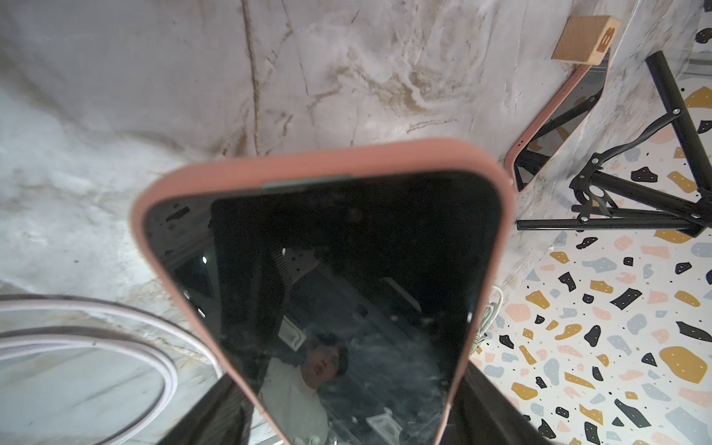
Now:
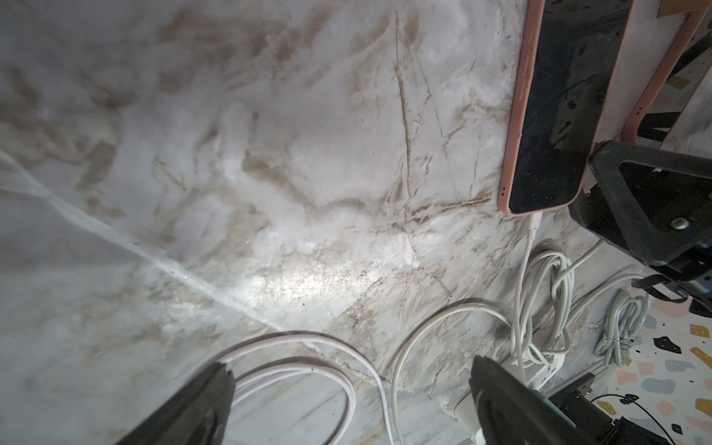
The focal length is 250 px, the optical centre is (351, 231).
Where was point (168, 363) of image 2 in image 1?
out of view
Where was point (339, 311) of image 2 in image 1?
[143, 277]
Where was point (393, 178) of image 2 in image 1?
[231, 126]
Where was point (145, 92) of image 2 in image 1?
out of view
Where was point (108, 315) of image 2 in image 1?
out of view
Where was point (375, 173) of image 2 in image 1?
[201, 110]
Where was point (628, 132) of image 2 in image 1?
[508, 161]
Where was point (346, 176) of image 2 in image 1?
[145, 99]
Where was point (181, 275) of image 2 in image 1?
out of view
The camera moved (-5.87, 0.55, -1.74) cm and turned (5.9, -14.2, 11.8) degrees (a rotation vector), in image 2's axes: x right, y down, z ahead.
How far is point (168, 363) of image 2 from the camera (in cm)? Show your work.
Match in image 1: out of view, so can't triangulate
Depth ≈ 13.1 cm
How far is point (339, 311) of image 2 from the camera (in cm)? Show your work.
Match in image 1: (143, 277)
Lens distortion: small
Without the rotation = (143, 277) rotated by (-5.9, 14.2, -11.8) degrees = (241, 327)
Shift in x = 241 - 339 = -98 px
Pixels from centre = 241 - 351 = -110 px
Depth = (focal length * move right - pixels from centre * move ahead) / shift = (250 * (-5.87) - (-110) * (-1.74)) / (-98) = (-1467.5 - 191.4) / (-98) = -1658.9 / (-98) = 16.9 cm
